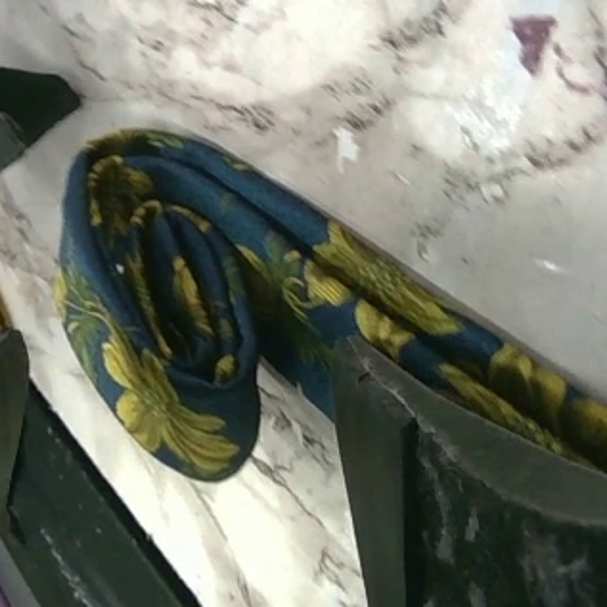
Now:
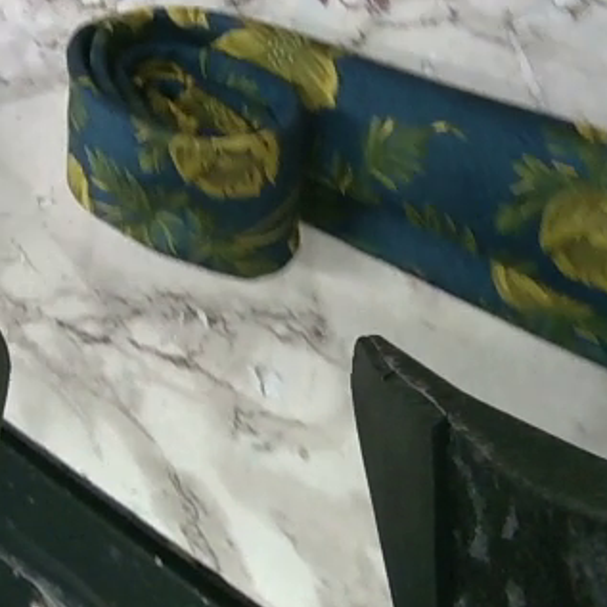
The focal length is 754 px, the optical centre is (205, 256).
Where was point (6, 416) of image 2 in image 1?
[80, 441]
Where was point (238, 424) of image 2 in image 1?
[323, 568]
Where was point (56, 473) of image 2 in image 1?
[124, 516]
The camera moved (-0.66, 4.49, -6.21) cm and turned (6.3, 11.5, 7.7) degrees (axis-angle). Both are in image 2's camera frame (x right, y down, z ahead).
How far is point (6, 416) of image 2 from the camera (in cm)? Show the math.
In image 1: (80, 441)
Lens distortion: small
With the camera's turn undone = (80, 441) rotated by (-6.3, -11.5, -7.7) degrees = (-56, 572)
Disparity in y = 572 - 416 = 156 px
Pixels from centre = 572 - 256 = 316 px
Depth = (focal length * move down - pixels from centre * move ahead) / disparity = (754 * 4.49 - 316 * (-6.21)) / 156 = (3385.46 - (-1962.36)) / 156 = 5347.82 / 156 = 34.3 cm
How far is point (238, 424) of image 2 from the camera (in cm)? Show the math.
In image 1: (323, 568)
Lens distortion: small
With the camera's turn undone = (323, 568) rotated by (-6.3, -11.5, -7.7) degrees = (221, 654)
Disparity in y = 654 - 424 = 230 px
Pixels from centre = 654 - 256 = 398 px
Depth = (focal length * move down - pixels from centre * move ahead) / disparity = (754 * 4.49 - 398 * (-6.21)) / 230 = (3385.46 - (-2471.58)) / 230 = 5857.04 / 230 = 25.5 cm
